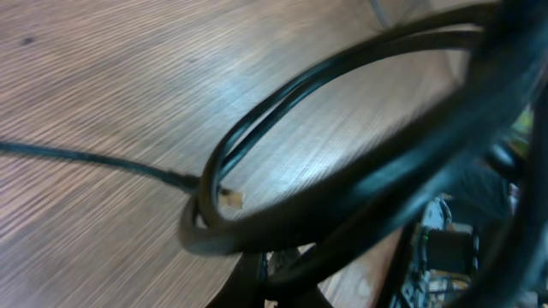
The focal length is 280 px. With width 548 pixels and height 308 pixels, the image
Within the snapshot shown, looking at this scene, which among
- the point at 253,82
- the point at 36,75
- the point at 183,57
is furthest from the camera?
the point at 253,82

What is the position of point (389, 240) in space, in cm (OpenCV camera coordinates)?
(17.1, 12.8, 41.3)

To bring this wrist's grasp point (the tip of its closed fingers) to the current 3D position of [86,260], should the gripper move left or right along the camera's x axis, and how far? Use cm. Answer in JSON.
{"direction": "left", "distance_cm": 11.3}

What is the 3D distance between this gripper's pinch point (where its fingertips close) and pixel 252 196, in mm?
159

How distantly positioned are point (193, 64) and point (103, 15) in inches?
2.66

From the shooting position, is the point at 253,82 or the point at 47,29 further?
the point at 253,82

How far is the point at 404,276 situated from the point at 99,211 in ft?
1.264

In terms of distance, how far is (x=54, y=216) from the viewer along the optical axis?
158mm

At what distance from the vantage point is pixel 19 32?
0.156 meters

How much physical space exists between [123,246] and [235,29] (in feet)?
0.666

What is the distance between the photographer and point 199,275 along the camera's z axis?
213 mm

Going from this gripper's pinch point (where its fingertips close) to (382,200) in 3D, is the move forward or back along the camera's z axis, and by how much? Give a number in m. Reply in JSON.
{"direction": "back", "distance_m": 0.031}

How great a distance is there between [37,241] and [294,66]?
26.3cm

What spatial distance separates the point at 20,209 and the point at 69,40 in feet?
0.340

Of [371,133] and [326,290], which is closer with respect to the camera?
[326,290]

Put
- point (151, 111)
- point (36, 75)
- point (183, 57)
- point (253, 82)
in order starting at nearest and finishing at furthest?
point (36, 75) → point (151, 111) → point (183, 57) → point (253, 82)

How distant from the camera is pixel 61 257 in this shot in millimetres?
158

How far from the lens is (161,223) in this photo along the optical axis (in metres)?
0.197

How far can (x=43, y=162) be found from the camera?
15.7 cm

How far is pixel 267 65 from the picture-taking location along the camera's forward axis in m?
0.281

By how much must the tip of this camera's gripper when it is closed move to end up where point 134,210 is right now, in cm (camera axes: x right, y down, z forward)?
(-9.4, 0.4, 9.1)

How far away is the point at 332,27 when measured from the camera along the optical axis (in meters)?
0.367

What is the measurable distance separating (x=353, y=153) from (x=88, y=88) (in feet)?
0.982

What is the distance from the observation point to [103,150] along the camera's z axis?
178 millimetres

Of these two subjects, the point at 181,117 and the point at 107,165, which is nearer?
the point at 107,165

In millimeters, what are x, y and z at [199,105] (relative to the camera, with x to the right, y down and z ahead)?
(-62, -40, 226)

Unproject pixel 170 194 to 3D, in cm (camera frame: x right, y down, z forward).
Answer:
(-7.6, 2.9, 20.4)
